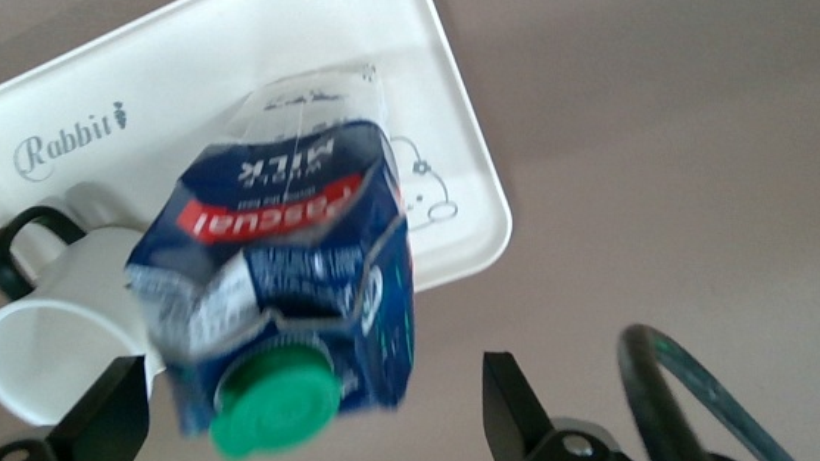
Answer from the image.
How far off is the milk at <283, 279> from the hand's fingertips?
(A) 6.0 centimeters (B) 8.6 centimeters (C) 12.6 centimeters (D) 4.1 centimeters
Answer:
D
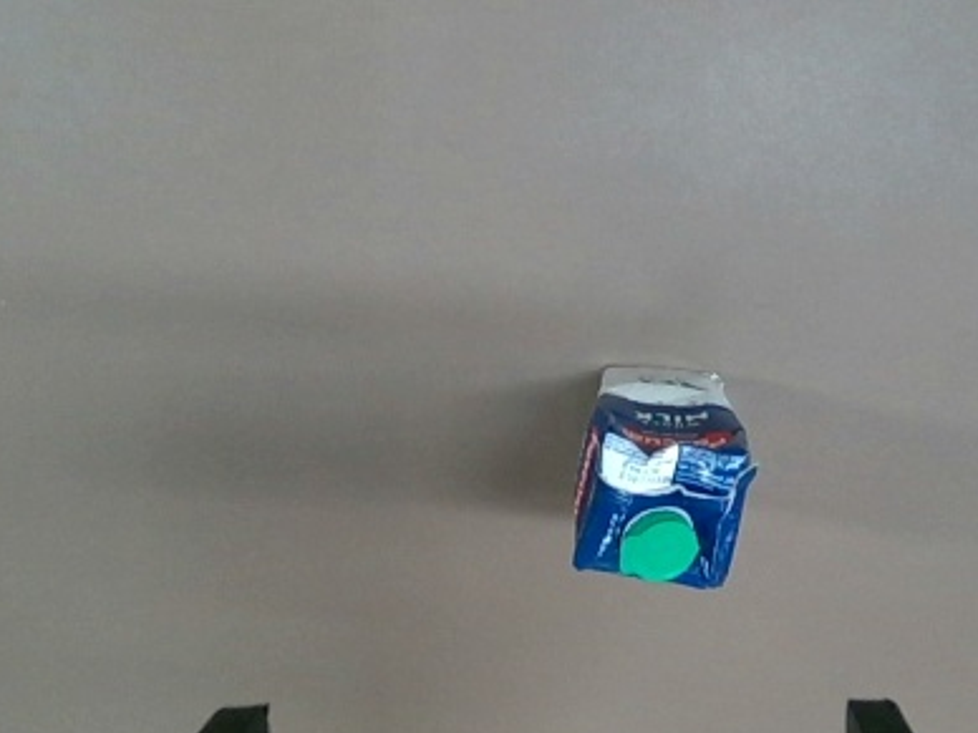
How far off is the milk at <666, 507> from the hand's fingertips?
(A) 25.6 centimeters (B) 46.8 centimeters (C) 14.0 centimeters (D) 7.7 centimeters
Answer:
A
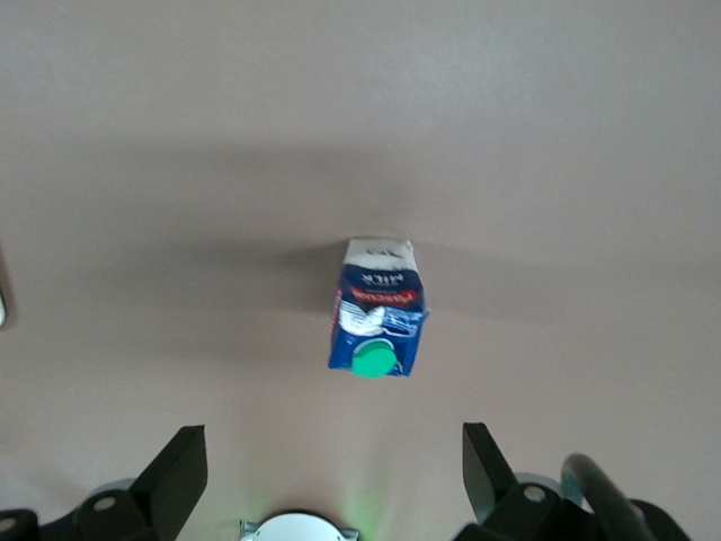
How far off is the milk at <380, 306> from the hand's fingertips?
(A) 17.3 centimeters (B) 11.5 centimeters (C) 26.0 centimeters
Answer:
A
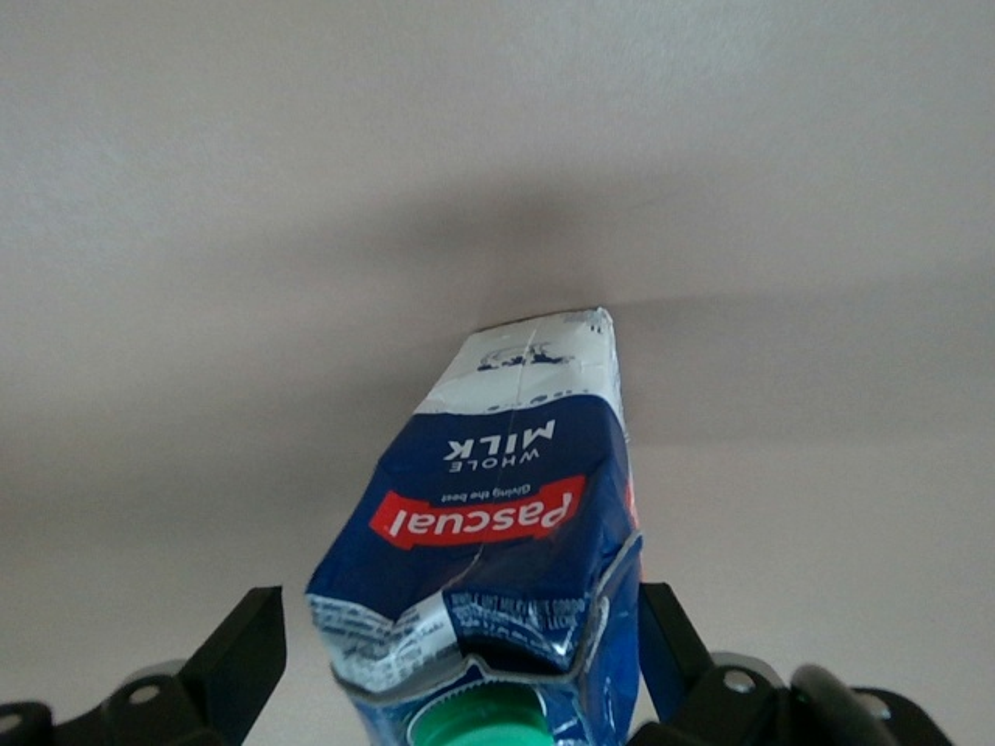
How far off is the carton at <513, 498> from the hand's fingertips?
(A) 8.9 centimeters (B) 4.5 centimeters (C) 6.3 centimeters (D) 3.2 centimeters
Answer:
D
